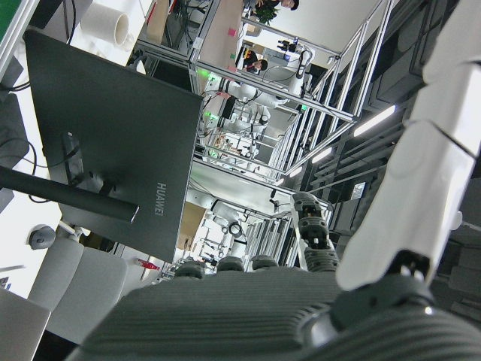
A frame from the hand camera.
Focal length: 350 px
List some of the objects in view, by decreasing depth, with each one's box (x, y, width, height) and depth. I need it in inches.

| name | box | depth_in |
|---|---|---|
| gray office chair | [29, 238, 98, 106] | 68.4 |
| black computer mouse | [29, 226, 27, 24] | 40.3 |
| white paper roll | [80, 3, 49, 43] | 34.3 |
| silver laptop | [0, 287, 50, 74] | 29.7 |
| black computer monitor | [25, 32, 177, 228] | 25.1 |

